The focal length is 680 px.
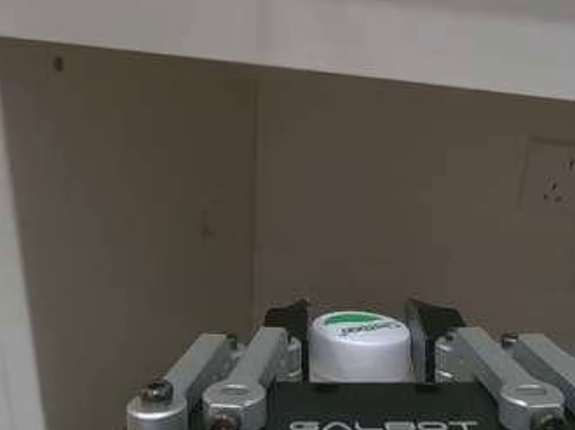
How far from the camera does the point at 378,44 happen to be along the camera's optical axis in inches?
9.19

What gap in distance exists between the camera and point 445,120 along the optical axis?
2.389 ft

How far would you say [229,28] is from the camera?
24.0 cm

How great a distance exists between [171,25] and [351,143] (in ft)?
1.725

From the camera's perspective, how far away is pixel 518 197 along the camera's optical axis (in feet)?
2.442

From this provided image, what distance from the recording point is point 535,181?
0.733 metres

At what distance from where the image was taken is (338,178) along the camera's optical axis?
0.775 metres

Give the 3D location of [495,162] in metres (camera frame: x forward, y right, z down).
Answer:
(0.736, 0.228, -0.058)

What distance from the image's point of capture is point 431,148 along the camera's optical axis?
2.440 ft

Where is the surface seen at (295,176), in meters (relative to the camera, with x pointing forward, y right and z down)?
(0.785, 0.009, -0.045)

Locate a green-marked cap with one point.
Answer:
(361,345)

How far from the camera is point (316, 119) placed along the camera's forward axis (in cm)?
75.3
